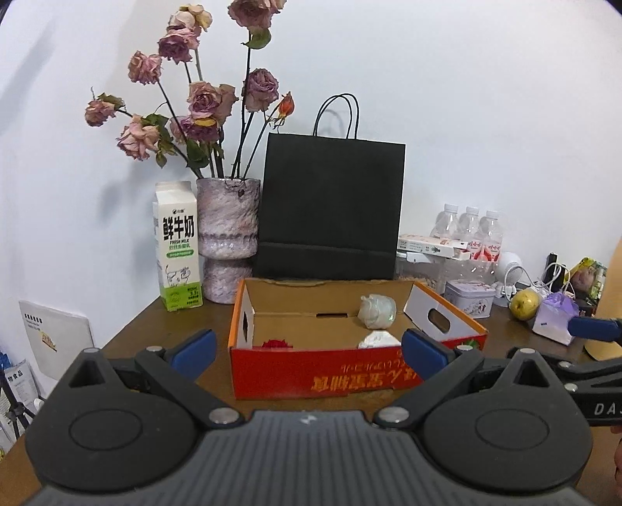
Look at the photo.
Q1. how far between the milk carton at (178, 249) and point (257, 450)
a) 49 cm b) 89 cm
A1. a

Q2. What's the range from the camera to the black paper bag at (331, 210)?
a) 79 cm b) 52 cm
A2. b

Q3. Report the depth value at the white wad at (376, 310).
a) 47 cm b) 69 cm c) 32 cm d) 103 cm
A3. a

Q4. Please report the distance between the lens and the red cardboard box at (350, 374).
a) 17 cm b) 30 cm
A4. b

Q5. What's the spatial distance between the red cardboard box at (350, 374) and the white wad at (376, 310)?
a) 18 cm b) 28 cm c) 12 cm d) 7 cm
A5. a

Q6. How far away does the milk carton at (178, 249) sit from the point where this was shot?
a) 48 cm b) 24 cm
A6. a

Q7. How far back from the lens is the mottled vase at (228, 241)?
a) 51 cm b) 81 cm
A7. a

